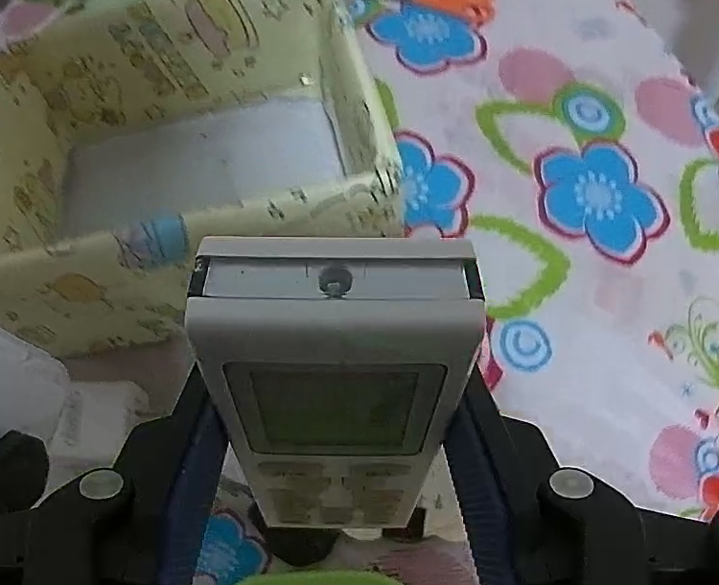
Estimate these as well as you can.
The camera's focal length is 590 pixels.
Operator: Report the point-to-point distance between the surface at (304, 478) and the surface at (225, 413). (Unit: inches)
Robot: 1.4 in.
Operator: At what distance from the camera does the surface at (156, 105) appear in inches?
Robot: 12.9 in.
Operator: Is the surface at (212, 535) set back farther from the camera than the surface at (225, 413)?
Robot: Yes.
